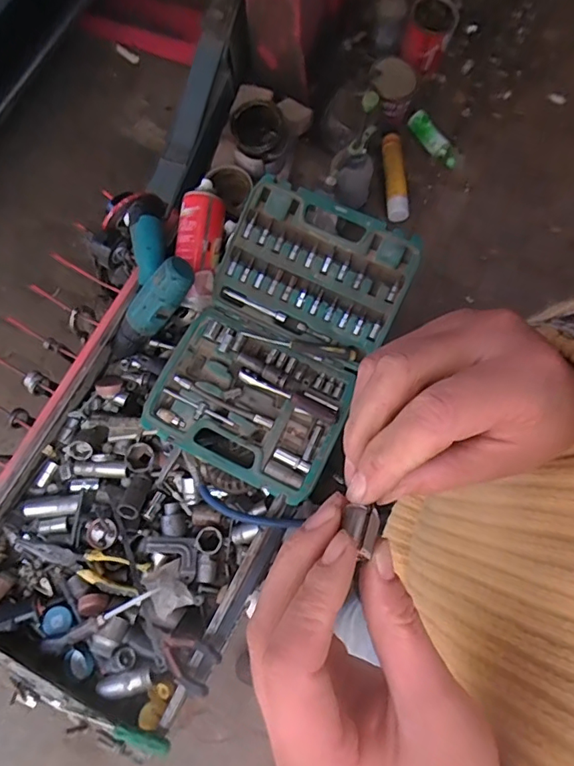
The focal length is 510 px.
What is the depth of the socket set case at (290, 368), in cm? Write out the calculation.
Edge pixels: (347, 207), (218, 470)
Physical span across the line of sight ≈ 38.2 cm
Span in pixels = √((347 - 218)² + (470 - 207)²) = 293 px
Distance = focal length · physical span / span in pixels = 510 · 38.2 / 293 = 66.5 cm
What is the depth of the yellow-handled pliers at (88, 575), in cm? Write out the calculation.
Edge pixels: (16, 541), (128, 564)
Physical span across the line of sight ≈ 15.3 cm
Span in pixels = √((128 - 16)² + (564 - 541)²) = 114 px
Distance = focal length · physical span / span in pixels = 510 · 15.3 / 114 = 68.4 cm
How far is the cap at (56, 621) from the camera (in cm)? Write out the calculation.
Edge pixels: (41, 621), (73, 621)
Physical span across the line of sight ≈ 4.4 cm
Span in pixels = 73 - 41 = 32 px
Distance = focal length · physical span / span in pixels = 510 · 4.4 / 32 = 70.1 cm
